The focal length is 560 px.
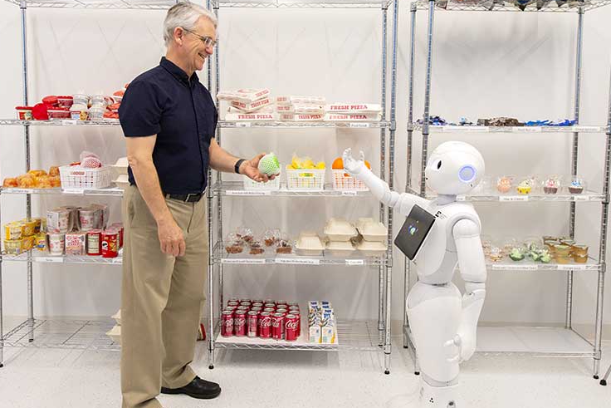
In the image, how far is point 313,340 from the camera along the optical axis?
3358mm

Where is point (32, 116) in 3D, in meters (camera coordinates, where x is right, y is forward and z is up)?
(-1.61, 3.20, 0.51)

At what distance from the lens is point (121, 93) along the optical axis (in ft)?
10.9

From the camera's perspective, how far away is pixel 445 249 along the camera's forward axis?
7.82 ft

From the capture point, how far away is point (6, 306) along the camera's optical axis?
3903mm

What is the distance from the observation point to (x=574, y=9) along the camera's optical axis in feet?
11.7

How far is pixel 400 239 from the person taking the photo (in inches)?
97.5

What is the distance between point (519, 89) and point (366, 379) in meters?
2.10

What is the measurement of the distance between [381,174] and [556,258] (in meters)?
1.16

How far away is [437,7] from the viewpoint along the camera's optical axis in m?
3.37

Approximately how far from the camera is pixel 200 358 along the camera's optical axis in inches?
139

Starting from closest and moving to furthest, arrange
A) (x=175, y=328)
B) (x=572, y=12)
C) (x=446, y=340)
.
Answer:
(x=446, y=340)
(x=175, y=328)
(x=572, y=12)

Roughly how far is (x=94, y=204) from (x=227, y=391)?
5.12ft

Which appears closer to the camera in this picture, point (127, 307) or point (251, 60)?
point (127, 307)

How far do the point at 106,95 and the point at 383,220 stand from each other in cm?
200

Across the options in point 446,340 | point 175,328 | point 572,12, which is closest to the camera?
point 446,340

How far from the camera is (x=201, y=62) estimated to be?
265 centimetres

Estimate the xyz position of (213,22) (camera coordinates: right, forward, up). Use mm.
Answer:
(-442, 2621, 871)

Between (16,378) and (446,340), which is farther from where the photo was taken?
(16,378)

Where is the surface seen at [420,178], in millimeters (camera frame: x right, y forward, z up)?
(727, 3570, 168)

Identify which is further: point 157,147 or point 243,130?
point 243,130

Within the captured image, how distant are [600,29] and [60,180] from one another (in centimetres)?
357

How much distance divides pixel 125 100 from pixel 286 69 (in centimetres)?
144
